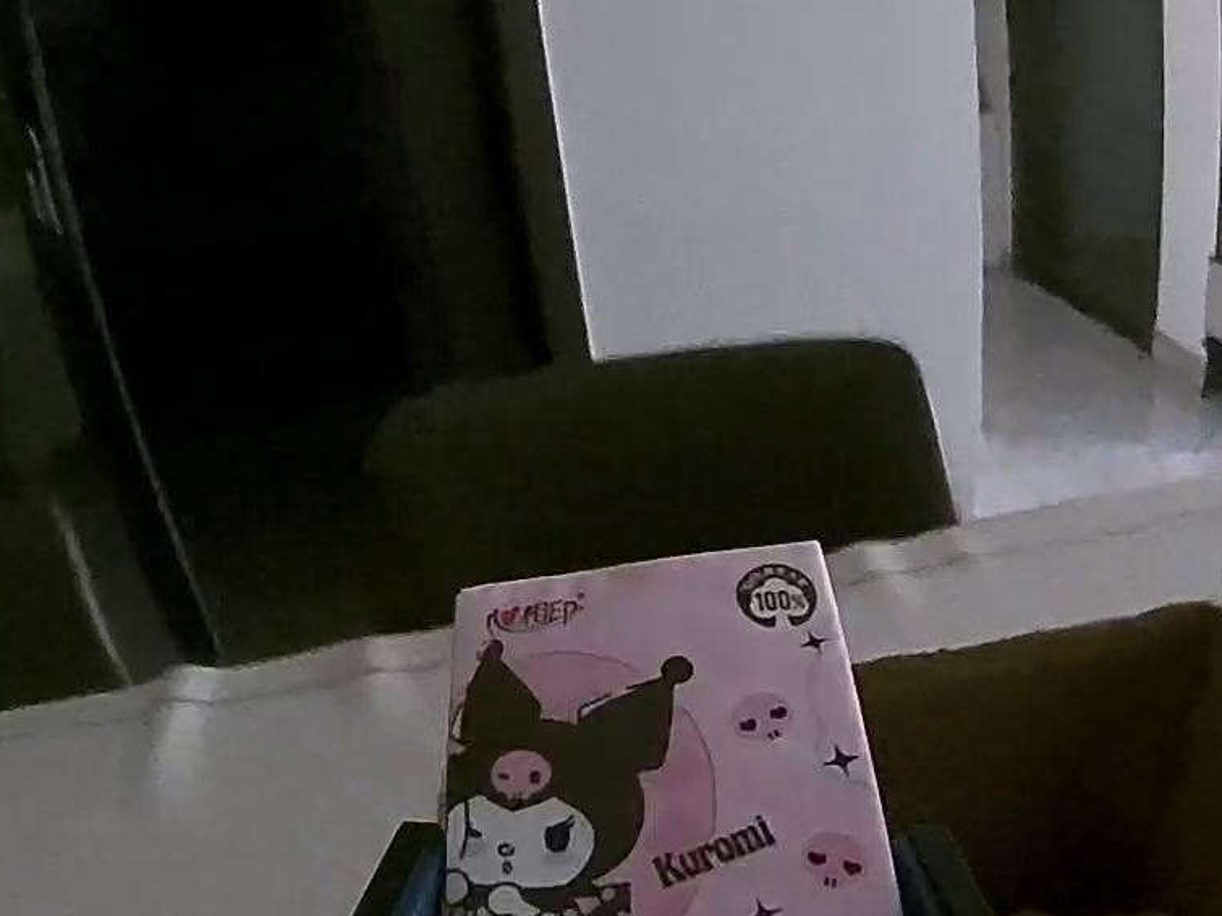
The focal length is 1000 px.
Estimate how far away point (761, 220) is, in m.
1.296
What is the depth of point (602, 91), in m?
1.161
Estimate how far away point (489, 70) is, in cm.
118.5
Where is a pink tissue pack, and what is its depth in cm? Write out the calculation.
Pixel: (669, 884)
Endpoints: (444, 863), (882, 819)
Size in pixels = sqrt((882 - 444)**2 + (863 - 819)**2) = 440 px
Real size ~ 5.0 cm
Distance from the camera = focal length * real size / size in pixels = 1000 * 5.0 / 440 = 11.4 cm
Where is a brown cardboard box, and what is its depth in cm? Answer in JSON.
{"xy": [1083, 767], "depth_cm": 29.6}
